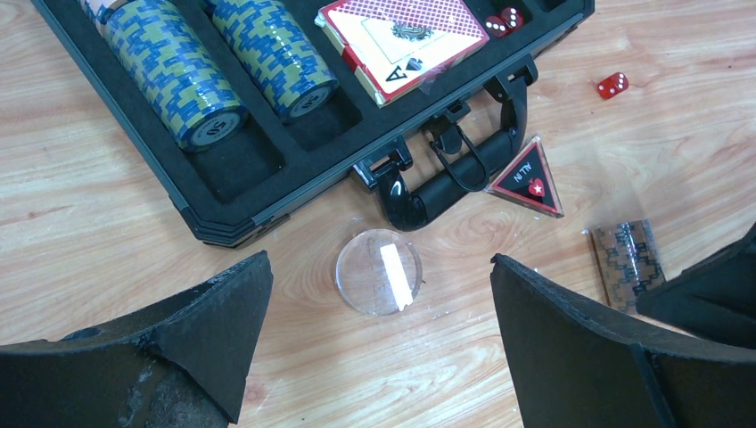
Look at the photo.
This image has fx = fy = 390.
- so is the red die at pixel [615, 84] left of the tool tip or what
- no
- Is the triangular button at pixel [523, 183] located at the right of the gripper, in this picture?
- yes
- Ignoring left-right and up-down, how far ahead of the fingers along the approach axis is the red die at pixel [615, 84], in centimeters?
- 22.2 centimeters
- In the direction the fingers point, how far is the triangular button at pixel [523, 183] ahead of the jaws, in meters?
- 0.128 meters
